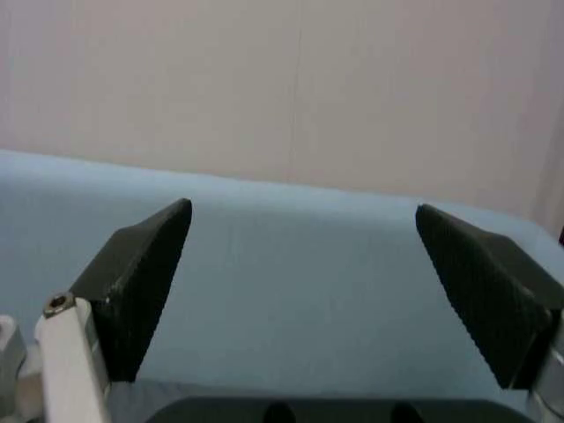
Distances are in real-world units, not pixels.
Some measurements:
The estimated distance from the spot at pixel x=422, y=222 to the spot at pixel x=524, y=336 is five centimetres.
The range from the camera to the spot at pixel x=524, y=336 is seven centimetres.
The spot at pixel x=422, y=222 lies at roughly twelve centimetres from the camera.
